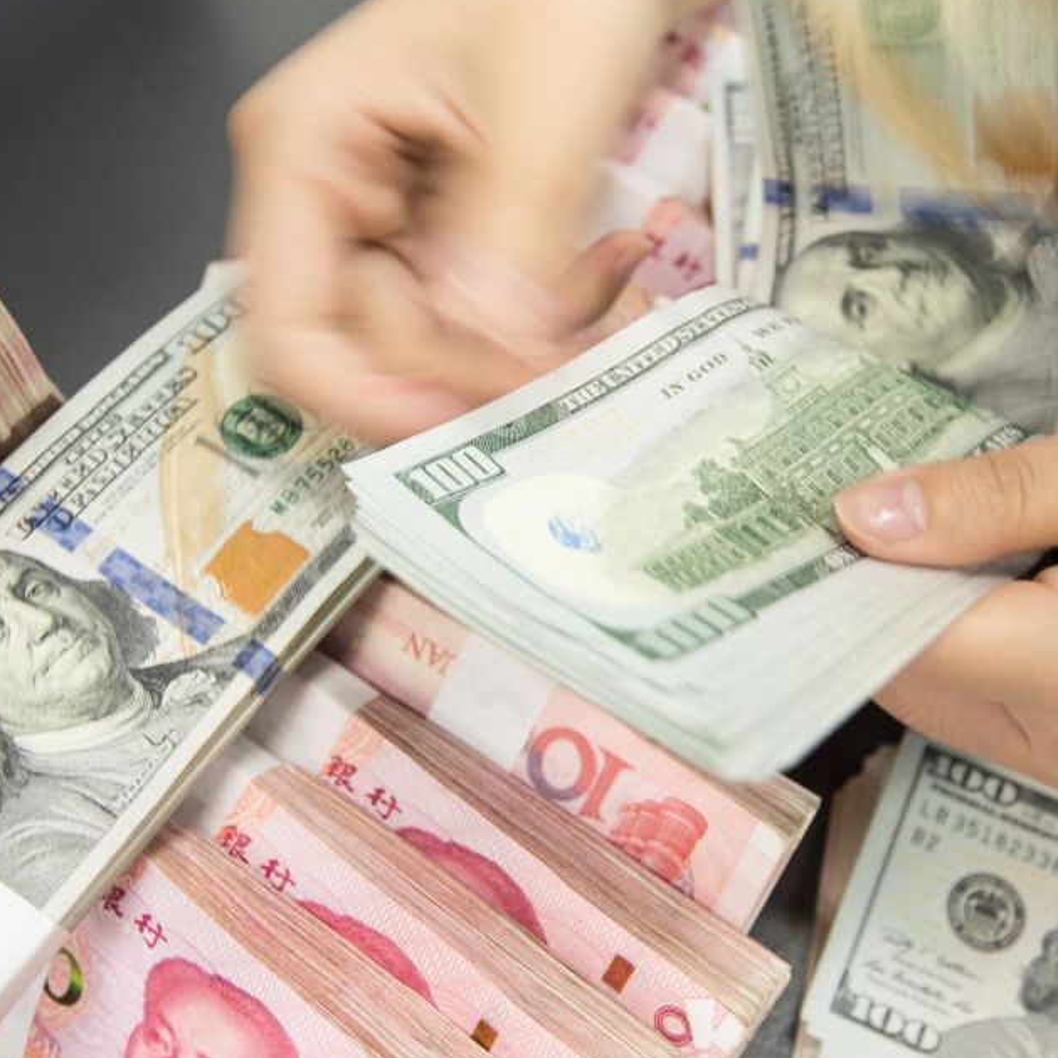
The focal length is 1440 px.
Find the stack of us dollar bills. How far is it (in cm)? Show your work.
Location: (683, 523)
Opposite edges: (360, 512), (1013, 562)
Size in pixels = √((1013 − 360)² + (562 − 512)²) = 655 px
Actual size ≈ 9.9 cm
Depth = focal length × actual size / size in pixels = 1440 × 9.9 / 655 = 21.8 cm
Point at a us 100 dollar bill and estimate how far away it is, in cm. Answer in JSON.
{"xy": [22, 685], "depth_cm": 23.5}
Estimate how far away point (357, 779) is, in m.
0.25
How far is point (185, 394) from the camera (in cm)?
26.0
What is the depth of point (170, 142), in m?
0.35
